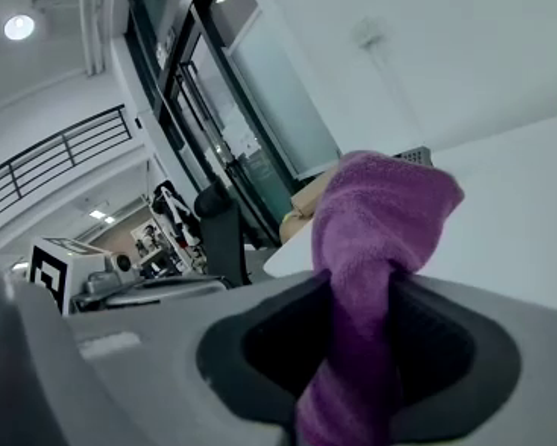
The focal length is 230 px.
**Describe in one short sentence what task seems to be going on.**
A gripper seems to be picking up or moving a purple cloth.

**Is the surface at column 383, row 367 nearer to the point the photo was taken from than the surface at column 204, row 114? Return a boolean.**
true

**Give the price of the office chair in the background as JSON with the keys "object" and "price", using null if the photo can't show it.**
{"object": "office chair", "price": null}

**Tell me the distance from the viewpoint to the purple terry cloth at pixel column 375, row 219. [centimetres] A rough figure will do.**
10 cm

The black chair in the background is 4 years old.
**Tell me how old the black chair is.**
4 years old

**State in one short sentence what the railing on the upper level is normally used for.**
It keeps people from falling off the upper level.

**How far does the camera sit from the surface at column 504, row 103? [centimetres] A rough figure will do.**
39 cm

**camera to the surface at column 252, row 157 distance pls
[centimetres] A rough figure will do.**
222 cm

